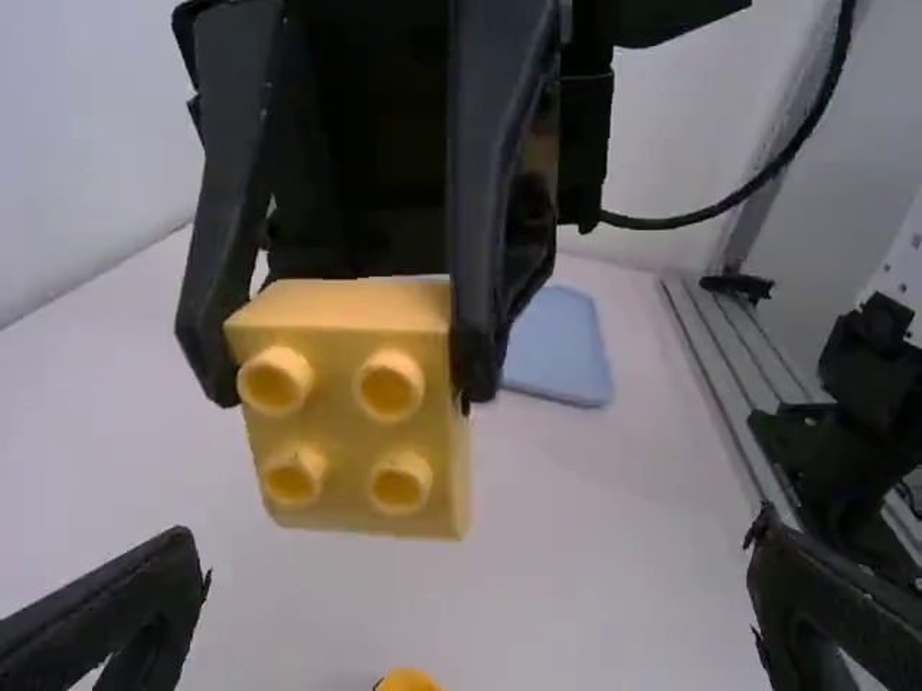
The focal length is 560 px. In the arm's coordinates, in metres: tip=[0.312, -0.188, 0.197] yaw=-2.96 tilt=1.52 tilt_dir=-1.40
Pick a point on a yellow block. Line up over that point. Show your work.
Yellow block: at (356, 425)
Spot straight below the gripper: (476, 555)
Error right in the image: about -0.021 m
Error up in the image: about -0.002 m
Image right, in the arm's axes = (cos(yaw), sin(yaw)) = (cos(-2.96), sin(-2.96)) = (-0.984, -0.181)
Image up, in the arm's axes = (-sin(yaw), cos(yaw)) = (0.181, -0.984)
Move = error right * image right + error up * image up = -0.021 * (-0.984, -0.181) + (-0.002) * (0.181, -0.984) = (0.020, 0.006) m
Goal = tip + move = (0.312, -0.188) + (0.020, 0.006) = (0.332, -0.182) m
Length of the move = sqrt(0.020^2 + 0.006^2) = 0.021 m
Lined up already (within 0.02 m)? 0.021 >= 0.02, so no
